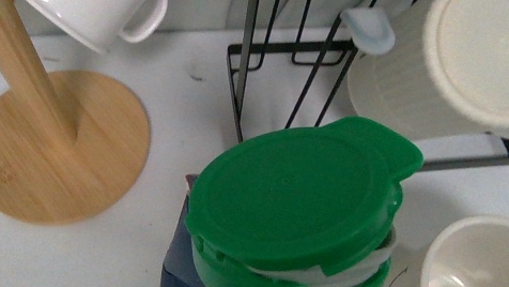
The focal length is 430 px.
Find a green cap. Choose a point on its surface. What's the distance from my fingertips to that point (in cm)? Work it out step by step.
Where the fingertips would meet: at (267, 228), depth ≈ 10.2 cm
Green cap: at (297, 198), depth ≈ 6.3 cm
Ahead = object depth − fingertip depth = 6.3 − 10.2 = -3.9 cm
Right of the fingertips ≈ 0.1 cm
Down from the fingertips ≈ -1.2 cm
Total distance = √(ahead² + right² + down²) = √((-3.9)² + 0.1² + (-1.2)²) = 4.1 cm
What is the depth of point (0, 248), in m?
0.282
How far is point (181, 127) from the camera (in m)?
0.339
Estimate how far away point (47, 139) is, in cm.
29.4
